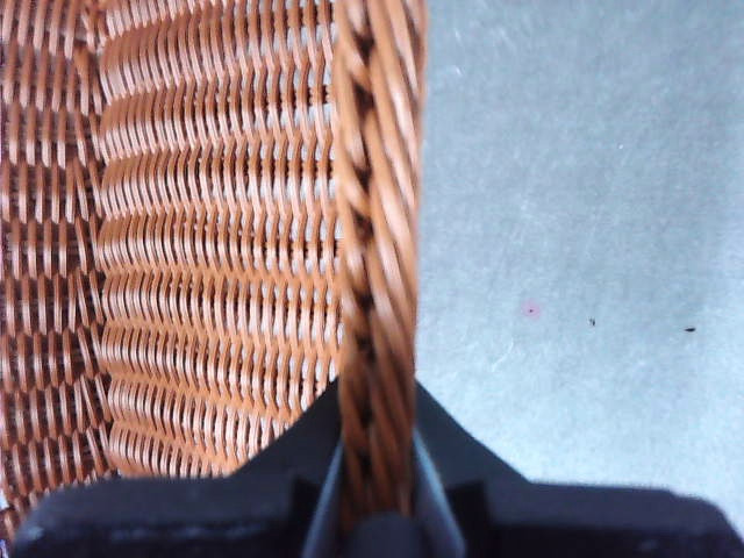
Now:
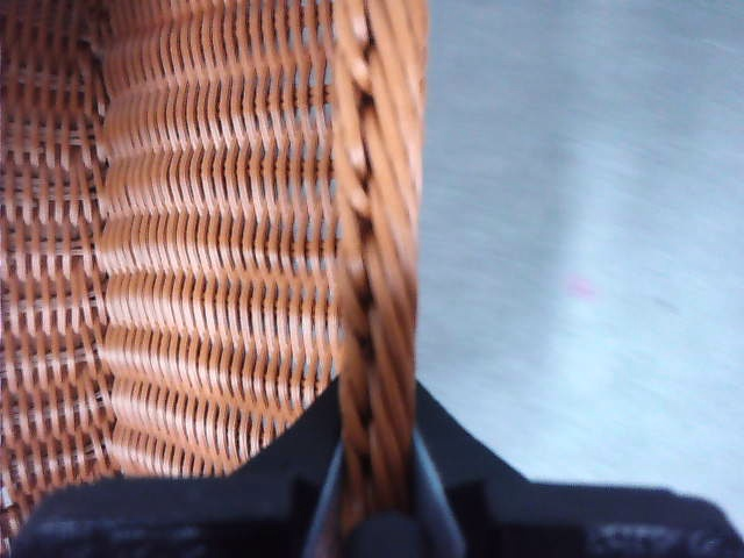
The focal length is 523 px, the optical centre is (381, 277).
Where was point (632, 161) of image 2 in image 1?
[562, 221]
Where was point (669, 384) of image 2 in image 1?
[602, 385]
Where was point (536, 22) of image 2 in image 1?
[493, 139]
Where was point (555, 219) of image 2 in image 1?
[510, 262]
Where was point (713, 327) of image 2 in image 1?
[632, 340]
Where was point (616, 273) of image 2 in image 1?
[556, 300]
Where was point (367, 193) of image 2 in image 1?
moved
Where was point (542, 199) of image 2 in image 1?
[501, 248]
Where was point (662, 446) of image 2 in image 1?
[601, 437]
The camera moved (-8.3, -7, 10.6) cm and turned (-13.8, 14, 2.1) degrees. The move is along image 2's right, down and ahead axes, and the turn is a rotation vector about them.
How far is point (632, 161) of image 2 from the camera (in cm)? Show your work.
Same point in image 1: (562, 221)
Lens distortion: small
Corrected for the turn = (562, 221) rotated by (13.8, -14, -2.1) degrees = (429, 89)
Disparity in x = 429 - 632 = -203 px
Pixels from centre = 429 - 381 = 48 px
Depth = (focal length * move right - pixels from centre * move ahead) / disparity = (523 * (-8.3) - 48 * 10.6) / (-203) = (-4340.9 - 508.8) / (-203) = -4849.7 / (-203) = 23.9 cm
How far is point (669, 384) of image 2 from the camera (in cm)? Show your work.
Same point in image 1: (602, 385)
Lens distortion: small
Corrected for the turn = (602, 385) rotated by (13.8, -14, -2.1) degrees = (461, 249)
Disparity in x = 461 - 669 = -208 px
Pixels from centre = 461 - 381 = 80 px
Depth = (focal length * move right - pixels from centre * move ahead) / disparity = (523 * (-8.3) - 80 * 10.6) / (-208) = (-4340.9 - 848) / (-208) = -5188.9 / (-208) = 24.9 cm
